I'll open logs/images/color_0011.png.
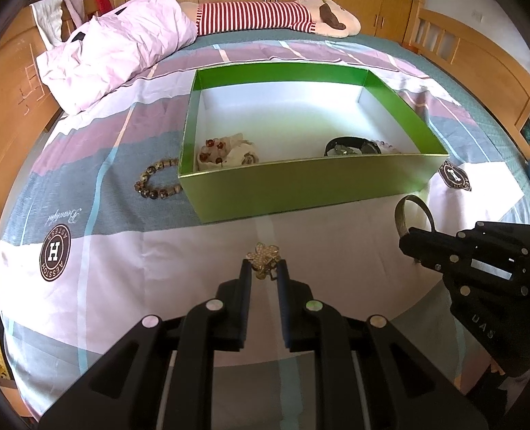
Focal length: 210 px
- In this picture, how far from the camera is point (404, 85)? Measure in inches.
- About 16.2 inches from the camera.
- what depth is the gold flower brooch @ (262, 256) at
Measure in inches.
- It's 5.1 inches away.
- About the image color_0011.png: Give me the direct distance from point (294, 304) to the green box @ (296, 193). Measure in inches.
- I'd say 4.5 inches.
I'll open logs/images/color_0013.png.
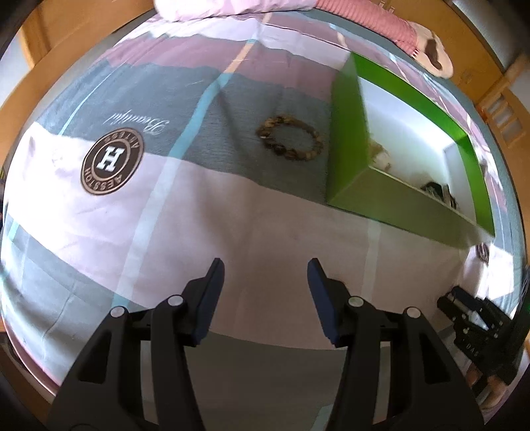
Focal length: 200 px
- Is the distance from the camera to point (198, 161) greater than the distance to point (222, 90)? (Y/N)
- N
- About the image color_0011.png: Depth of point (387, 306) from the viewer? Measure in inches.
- Roughly 6.3 inches from the viewpoint.
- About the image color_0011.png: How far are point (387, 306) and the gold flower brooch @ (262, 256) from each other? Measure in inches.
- Around 5.3 inches, point to point.
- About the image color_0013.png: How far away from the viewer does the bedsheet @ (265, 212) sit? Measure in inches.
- About 6.9 inches.
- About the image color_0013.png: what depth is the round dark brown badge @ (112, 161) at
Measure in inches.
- Roughly 6.4 inches.
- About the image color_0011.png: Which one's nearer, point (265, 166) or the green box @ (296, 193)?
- Point (265, 166) is closer.
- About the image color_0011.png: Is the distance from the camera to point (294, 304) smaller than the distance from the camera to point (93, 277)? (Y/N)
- Y
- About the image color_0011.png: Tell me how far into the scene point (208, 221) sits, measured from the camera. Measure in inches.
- Somewhere near 7.7 inches.
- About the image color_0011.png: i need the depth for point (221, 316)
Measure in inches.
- Point (221, 316) sits about 2.9 inches away.
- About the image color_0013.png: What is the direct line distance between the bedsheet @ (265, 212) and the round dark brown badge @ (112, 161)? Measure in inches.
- Estimated: 6.6 inches.
